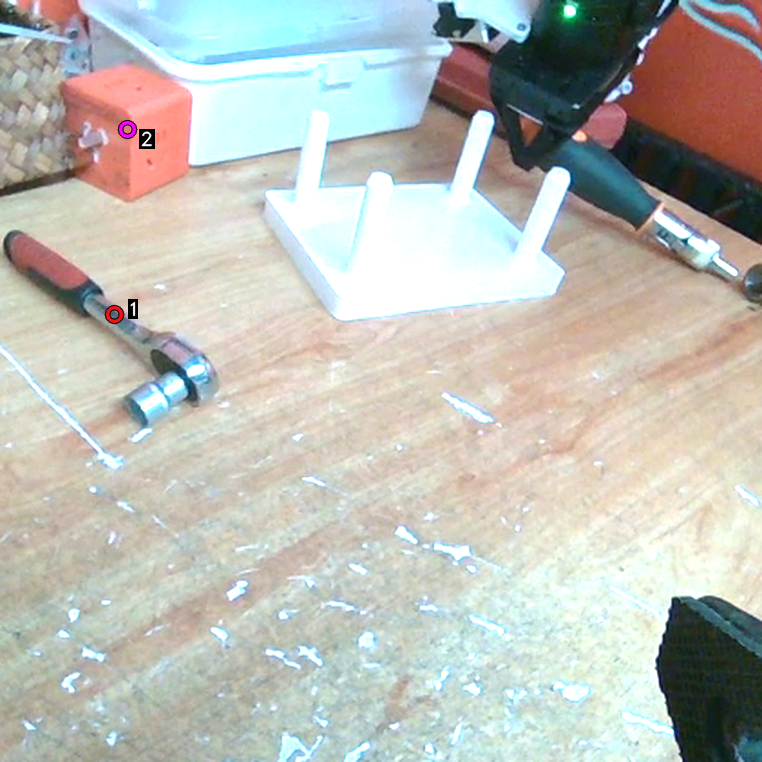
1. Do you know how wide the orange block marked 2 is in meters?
0.078 m
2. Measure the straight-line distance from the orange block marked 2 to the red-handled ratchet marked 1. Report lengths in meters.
0.139 m
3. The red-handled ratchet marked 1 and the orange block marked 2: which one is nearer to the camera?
the red-handled ratchet
